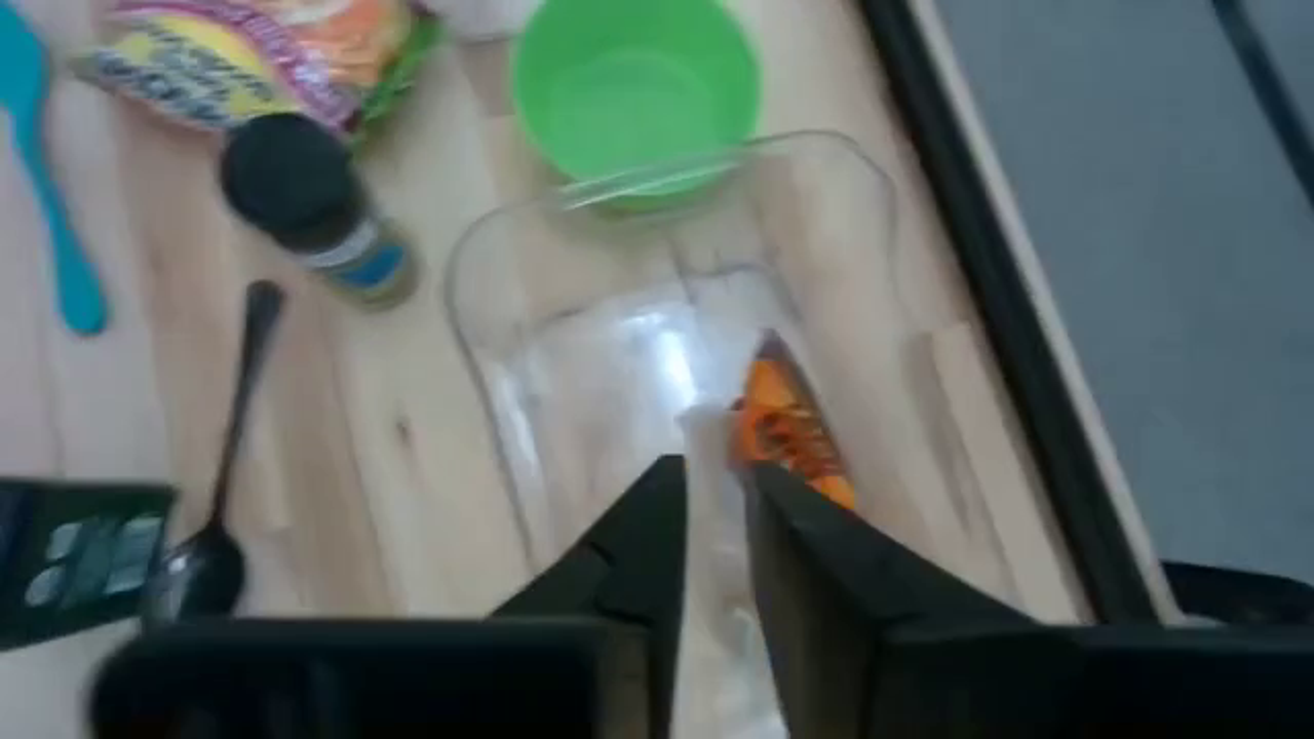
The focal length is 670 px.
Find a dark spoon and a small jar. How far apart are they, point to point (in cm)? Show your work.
Dark spoon: pixel (194, 586), depth ≈ 27.7 cm
Small jar: pixel (290, 181), depth ≈ 22.6 cm
Offset across the image ≈ 17.0 cm
Depth offset = 27.7 − 22.6 = 5.1 cm
Distance = √(offset across the image² + depth offset²) = √(17.0² + 5.1²) = 17.7 cm
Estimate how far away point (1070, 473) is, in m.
0.332
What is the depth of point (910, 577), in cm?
6.5
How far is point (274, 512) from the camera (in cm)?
30.4
